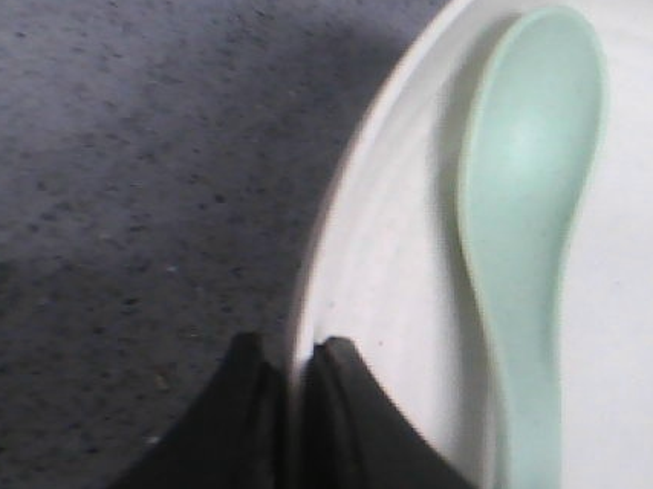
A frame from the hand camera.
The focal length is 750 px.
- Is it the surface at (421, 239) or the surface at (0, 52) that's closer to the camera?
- the surface at (421, 239)
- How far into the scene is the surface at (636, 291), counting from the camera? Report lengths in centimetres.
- 19.9 centimeters
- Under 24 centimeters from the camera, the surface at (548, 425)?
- yes
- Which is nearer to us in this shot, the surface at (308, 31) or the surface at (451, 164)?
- the surface at (451, 164)
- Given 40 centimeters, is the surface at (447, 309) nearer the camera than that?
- yes
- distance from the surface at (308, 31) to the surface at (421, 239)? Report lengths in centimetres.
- 16.0 centimeters
